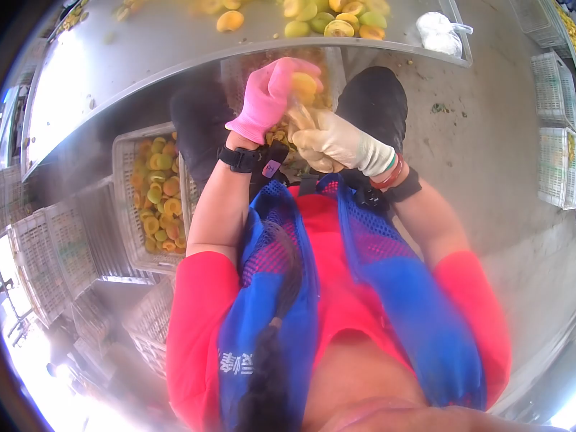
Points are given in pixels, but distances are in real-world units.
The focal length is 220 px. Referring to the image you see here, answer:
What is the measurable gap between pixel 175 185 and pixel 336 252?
2.288 feet

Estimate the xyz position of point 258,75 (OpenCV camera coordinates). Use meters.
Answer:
(-0.043, -0.173, 0.232)

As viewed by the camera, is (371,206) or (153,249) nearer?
(371,206)

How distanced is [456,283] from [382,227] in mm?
133

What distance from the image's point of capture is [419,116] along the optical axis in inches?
29.86

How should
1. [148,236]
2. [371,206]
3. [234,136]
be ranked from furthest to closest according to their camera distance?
[148,236] → [371,206] → [234,136]

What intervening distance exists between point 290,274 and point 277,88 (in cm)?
21.0

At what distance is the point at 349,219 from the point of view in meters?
0.315

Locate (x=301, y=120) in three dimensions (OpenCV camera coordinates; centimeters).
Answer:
(1.5, -12.6, 27.2)

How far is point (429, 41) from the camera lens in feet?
1.050

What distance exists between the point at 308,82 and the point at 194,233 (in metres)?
0.277

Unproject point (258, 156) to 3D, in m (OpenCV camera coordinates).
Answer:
(-0.046, -0.090, 0.326)

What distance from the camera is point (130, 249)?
0.761 metres

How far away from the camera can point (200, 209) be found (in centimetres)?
33.3

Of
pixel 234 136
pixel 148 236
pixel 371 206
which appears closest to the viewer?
pixel 234 136

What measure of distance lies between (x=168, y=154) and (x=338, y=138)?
69.6cm

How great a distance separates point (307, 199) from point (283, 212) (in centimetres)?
6.5

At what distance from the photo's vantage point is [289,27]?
0.368 meters

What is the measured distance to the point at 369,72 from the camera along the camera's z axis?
15.46 inches

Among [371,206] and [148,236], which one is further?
[148,236]

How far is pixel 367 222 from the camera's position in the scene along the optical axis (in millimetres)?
304

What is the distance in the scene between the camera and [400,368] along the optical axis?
13.3cm
